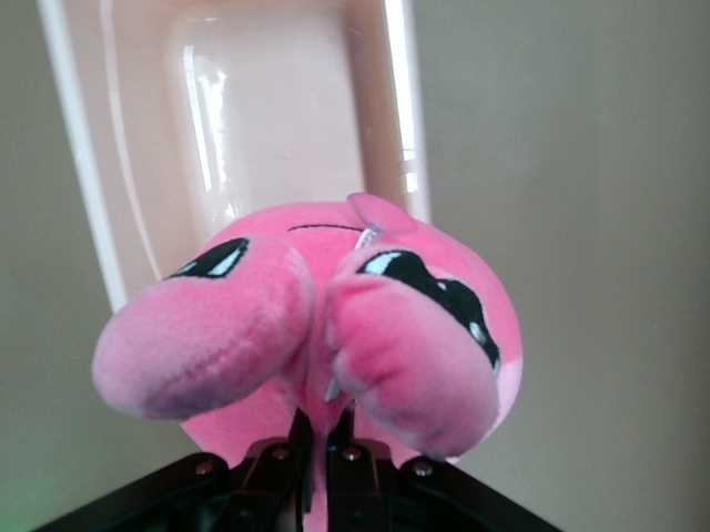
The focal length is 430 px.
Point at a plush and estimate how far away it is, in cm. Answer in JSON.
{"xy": [322, 309], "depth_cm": 13.7}
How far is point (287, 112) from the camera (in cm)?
40.9
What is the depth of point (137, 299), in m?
0.12
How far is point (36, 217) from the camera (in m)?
0.44
